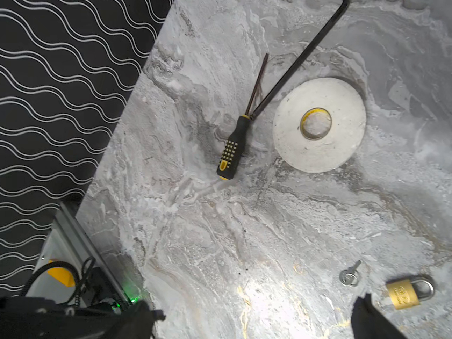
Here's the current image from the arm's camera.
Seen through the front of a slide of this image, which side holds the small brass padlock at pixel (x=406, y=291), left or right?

Right.

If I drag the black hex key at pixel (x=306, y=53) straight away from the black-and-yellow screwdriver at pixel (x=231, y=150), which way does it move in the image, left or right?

Right.

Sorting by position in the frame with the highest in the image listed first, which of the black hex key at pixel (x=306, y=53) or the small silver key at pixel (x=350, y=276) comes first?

The black hex key.

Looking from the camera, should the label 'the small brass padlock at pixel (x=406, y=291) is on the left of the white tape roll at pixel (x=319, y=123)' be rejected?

Yes.

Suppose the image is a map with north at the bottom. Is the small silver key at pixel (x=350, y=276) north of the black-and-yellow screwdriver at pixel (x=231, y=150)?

Yes.

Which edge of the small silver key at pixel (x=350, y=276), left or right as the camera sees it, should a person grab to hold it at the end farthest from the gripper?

Right.

